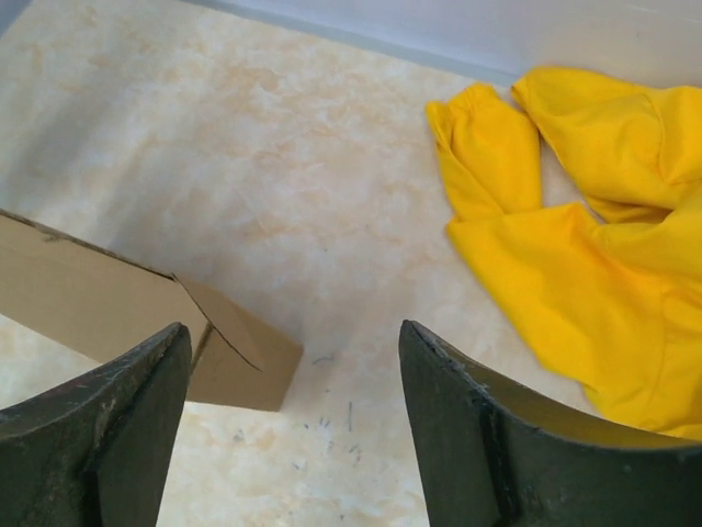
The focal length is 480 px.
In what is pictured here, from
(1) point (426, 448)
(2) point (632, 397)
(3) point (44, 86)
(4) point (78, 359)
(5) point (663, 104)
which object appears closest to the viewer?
(1) point (426, 448)

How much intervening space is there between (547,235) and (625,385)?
0.436 feet

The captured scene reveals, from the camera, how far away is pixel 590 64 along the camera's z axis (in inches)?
19.03

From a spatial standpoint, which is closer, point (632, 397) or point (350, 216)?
point (632, 397)

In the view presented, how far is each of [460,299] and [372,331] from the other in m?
0.083

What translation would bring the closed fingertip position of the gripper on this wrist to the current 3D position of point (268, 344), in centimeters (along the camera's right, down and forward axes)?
(-4.4, 3.9, 20.1)

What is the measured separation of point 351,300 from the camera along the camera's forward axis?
1.468ft

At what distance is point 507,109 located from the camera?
474 mm

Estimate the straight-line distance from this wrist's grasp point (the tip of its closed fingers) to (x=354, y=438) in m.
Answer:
0.284

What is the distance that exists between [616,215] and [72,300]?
17.16 inches

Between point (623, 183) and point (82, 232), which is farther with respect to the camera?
point (82, 232)

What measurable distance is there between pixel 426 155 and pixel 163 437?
1.407 feet

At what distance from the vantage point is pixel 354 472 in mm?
392

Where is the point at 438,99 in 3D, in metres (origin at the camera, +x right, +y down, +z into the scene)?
(0.092, -0.175, 0.518)

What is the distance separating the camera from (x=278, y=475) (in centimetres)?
39.7

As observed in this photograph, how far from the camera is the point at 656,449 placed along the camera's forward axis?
44mm

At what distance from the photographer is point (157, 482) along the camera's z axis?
0.110 m

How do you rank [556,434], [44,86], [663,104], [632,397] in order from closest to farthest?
1. [556,434]
2. [632,397]
3. [663,104]
4. [44,86]

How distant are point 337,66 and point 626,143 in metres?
0.312

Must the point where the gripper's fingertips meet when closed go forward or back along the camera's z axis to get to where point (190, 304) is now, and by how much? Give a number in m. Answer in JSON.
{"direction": "forward", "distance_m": 0.107}

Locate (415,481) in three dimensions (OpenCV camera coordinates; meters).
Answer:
(0.051, 0.175, 0.384)

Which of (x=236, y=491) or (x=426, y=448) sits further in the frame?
(x=236, y=491)

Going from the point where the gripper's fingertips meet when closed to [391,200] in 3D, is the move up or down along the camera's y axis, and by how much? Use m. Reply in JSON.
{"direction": "up", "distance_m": 0.084}

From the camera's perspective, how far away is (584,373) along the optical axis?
37.2 centimetres

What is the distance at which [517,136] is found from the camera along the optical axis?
466 mm

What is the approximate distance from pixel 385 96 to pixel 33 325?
16.19 inches

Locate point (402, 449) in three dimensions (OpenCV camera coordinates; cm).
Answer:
(4.1, 15.3, 39.4)
